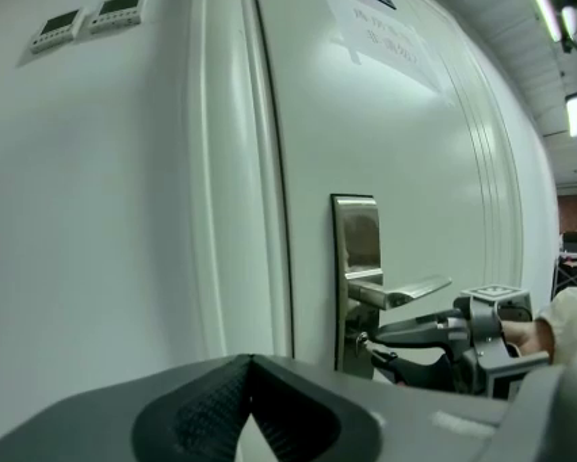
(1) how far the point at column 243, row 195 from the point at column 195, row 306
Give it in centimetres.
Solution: A straight line from the point at column 243, row 195 to the point at column 195, row 306 would be 12.7 cm long.
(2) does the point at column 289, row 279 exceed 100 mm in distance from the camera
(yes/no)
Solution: Yes
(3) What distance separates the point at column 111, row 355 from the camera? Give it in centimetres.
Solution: Seen from the camera, the point at column 111, row 355 lies at a depth of 14.8 cm.
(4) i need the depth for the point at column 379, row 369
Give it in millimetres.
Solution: The point at column 379, row 369 lies at roughly 226 mm from the camera.
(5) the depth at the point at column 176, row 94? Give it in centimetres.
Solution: From the lens, the point at column 176, row 94 is about 19.5 cm away.
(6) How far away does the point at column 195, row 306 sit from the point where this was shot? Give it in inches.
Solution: The point at column 195, row 306 sits 7.4 in from the camera.
